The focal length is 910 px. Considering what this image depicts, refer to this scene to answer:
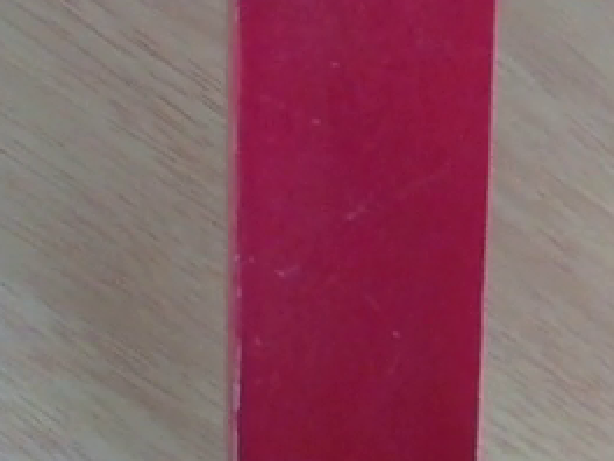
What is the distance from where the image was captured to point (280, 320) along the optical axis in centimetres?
7.0

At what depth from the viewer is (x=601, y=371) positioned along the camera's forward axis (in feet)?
0.576

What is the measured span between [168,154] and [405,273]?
0.092 m

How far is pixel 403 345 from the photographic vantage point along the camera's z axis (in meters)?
0.071

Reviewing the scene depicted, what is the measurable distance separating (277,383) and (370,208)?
0.60 inches

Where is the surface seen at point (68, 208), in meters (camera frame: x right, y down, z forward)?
(-0.040, -0.004, 0.152)

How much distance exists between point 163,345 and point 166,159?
3.2cm

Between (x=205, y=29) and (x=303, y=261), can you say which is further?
(x=205, y=29)

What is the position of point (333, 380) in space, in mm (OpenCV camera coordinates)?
(2, 12, 71)

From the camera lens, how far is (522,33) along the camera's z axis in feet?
0.564

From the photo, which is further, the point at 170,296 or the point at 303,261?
the point at 170,296

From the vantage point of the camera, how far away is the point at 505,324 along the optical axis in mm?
171

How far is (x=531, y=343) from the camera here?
0.565 ft

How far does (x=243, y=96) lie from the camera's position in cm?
6.9

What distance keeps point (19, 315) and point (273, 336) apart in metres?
0.092

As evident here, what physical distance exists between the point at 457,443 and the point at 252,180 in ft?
0.087

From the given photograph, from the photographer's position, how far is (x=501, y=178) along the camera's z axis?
17.1 centimetres

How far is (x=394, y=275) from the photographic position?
0.233ft

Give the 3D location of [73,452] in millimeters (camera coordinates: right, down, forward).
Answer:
(-39, 37, 153)

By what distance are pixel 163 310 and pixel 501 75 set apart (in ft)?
0.249

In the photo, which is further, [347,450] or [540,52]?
[540,52]
